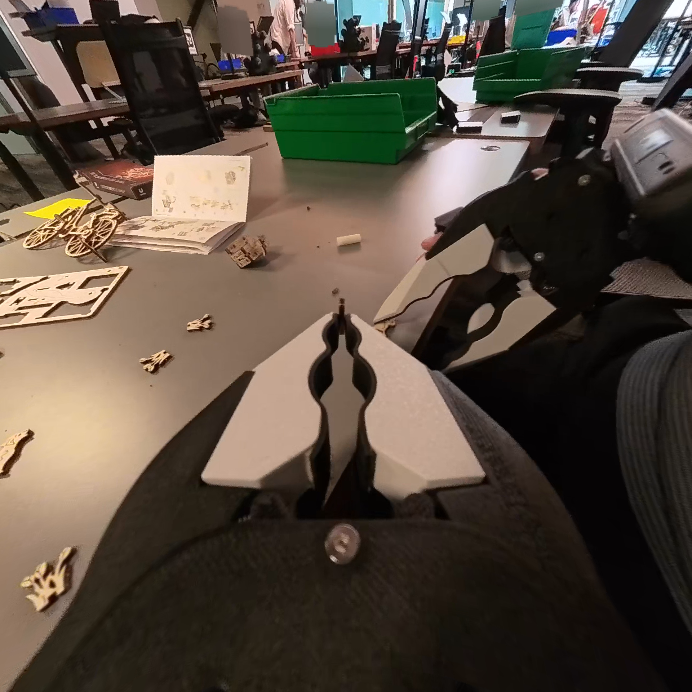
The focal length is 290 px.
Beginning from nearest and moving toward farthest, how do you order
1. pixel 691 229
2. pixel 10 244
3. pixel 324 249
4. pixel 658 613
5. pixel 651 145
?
pixel 691 229 → pixel 651 145 → pixel 658 613 → pixel 324 249 → pixel 10 244

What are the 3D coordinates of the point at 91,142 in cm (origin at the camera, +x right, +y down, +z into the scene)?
(-372.9, -298.0, 425.2)

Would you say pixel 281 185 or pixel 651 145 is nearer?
pixel 651 145

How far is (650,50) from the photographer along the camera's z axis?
156.93 inches

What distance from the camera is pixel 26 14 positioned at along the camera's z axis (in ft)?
9.040

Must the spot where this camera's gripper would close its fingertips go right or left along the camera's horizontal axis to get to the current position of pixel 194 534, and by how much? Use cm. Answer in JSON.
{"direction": "left", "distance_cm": 2.9}

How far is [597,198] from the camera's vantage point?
16.1 cm

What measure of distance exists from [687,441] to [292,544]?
0.232 m

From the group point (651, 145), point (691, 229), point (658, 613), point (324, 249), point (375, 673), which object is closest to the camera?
point (375, 673)

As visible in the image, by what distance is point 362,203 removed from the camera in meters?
0.426

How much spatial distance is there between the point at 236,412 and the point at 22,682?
51mm

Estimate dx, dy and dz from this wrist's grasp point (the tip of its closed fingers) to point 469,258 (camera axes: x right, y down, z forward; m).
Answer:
(0.081, -0.043, 0.040)

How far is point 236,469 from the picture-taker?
66mm

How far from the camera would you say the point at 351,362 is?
21.4 cm

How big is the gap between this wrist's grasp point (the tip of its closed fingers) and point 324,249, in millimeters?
212

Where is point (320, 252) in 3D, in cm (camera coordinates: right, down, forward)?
(-2.9, -10.7, 33.3)

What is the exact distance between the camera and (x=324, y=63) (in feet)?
12.507

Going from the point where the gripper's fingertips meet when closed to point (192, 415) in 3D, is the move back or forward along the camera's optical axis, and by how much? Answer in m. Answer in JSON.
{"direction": "forward", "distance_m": 0.040}

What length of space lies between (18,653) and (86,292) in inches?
11.50

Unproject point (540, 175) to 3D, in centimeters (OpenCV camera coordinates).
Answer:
(12.7, -11.2, 19.0)

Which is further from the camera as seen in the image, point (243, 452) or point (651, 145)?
point (651, 145)

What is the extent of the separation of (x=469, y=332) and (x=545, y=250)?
7.6 cm

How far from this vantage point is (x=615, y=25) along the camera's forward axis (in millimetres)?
3502

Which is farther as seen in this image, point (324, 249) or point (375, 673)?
point (324, 249)

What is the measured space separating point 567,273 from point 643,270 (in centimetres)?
31.0

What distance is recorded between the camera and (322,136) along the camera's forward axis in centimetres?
56.0

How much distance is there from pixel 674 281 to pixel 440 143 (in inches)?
19.18
